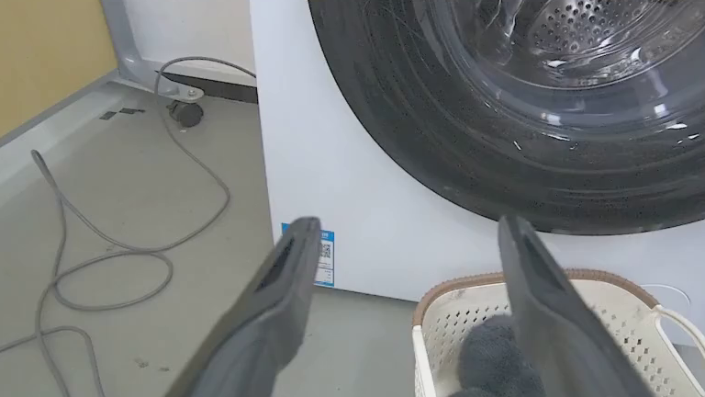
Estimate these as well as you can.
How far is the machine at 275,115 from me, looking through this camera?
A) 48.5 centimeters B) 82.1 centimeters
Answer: A
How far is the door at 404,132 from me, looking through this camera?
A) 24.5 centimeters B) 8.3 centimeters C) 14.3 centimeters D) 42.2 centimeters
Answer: D
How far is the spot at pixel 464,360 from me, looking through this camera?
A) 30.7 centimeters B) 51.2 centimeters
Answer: B
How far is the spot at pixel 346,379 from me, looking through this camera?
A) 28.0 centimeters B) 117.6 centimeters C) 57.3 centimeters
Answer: C
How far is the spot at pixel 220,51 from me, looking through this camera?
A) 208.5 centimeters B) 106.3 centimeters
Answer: B
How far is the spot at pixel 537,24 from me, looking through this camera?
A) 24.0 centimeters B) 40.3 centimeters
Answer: B
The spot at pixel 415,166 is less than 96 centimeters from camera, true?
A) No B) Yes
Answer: B
